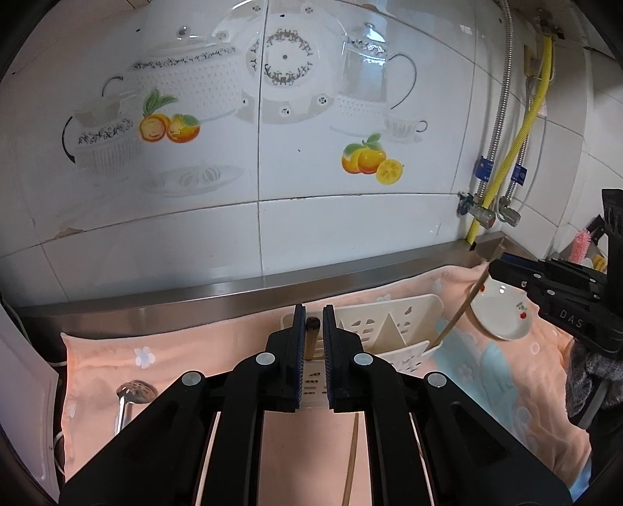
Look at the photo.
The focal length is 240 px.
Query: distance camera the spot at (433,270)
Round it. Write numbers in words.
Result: Forty-three centimetres
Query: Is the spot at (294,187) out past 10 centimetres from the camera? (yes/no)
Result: Yes
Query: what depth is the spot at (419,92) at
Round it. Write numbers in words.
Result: Twenty-five centimetres
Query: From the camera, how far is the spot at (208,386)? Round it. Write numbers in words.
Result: Seven centimetres
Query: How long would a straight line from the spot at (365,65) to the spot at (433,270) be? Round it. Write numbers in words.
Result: Thirty-eight centimetres
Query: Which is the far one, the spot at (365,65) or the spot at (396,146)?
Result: The spot at (396,146)
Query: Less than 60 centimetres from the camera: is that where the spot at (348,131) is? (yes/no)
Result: Yes
